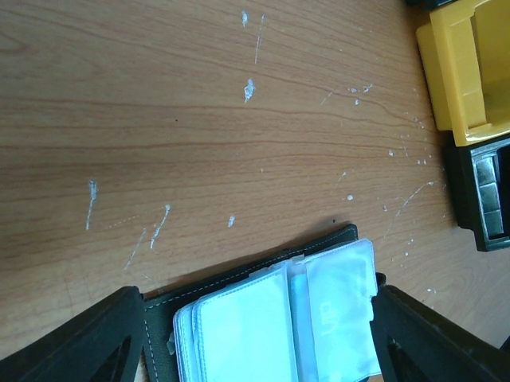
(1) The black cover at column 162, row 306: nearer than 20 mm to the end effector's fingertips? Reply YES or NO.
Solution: NO
